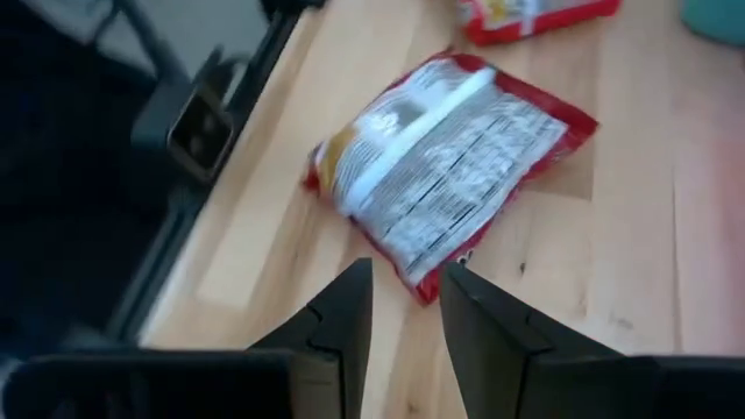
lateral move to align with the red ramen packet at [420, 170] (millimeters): right by 14
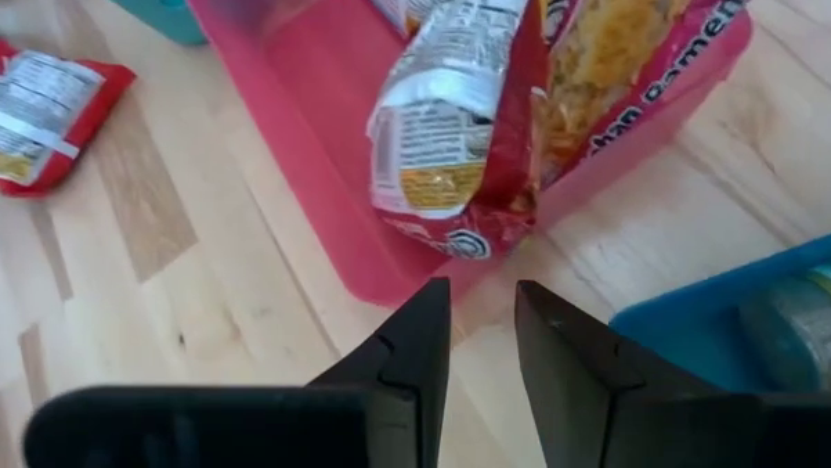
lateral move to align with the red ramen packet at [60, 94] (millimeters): left by 277
